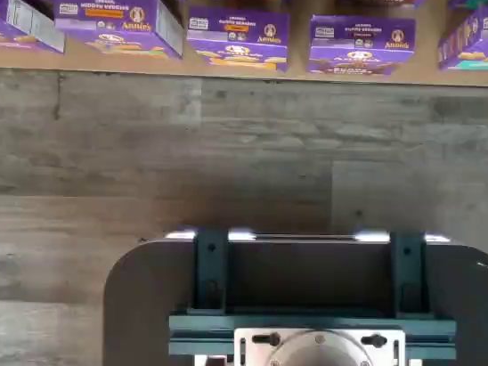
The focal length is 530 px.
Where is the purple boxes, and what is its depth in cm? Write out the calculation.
Location: (238, 37)
Endpoints: (188, 32), (287, 41)
Apparent size = sqrt((287 - 188)^2 + (41 - 32)^2) = 99 px
True size ≈ 13.7 cm
Depth = focal length * true size / apparent size = 530 * 13.7 / 99 = 73.3 cm
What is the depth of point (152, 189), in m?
1.028
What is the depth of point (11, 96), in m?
1.038
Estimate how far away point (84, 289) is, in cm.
103.3
